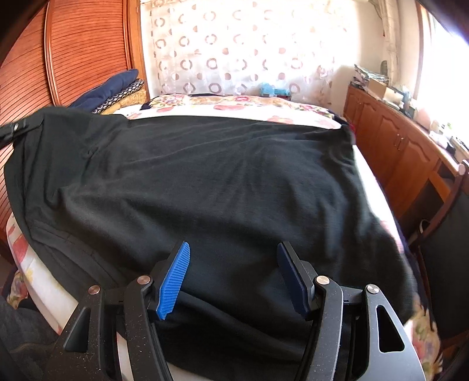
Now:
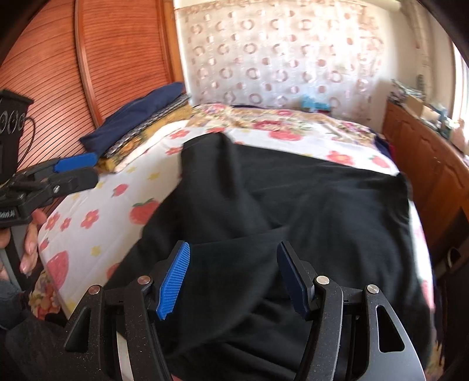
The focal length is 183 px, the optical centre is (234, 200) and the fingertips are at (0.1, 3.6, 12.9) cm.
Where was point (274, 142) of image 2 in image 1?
[217, 112]
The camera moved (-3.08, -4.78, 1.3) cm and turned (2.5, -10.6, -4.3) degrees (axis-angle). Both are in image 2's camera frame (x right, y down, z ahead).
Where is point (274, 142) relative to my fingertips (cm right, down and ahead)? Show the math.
Match in image 1: (217, 112)
Lens distortion: too large to triangulate
Depth ≈ 30.6 cm
Right of the camera ≈ 7.1 cm
Down from the camera ≈ -10.3 cm
From the fingertips = (right, down, depth) - fingertips = (7.1, -10.3, 30.6) - (0.1, 3.6, 12.9) = (7.0, -13.9, 17.7) cm
Would closing now pinch that exact spot? no
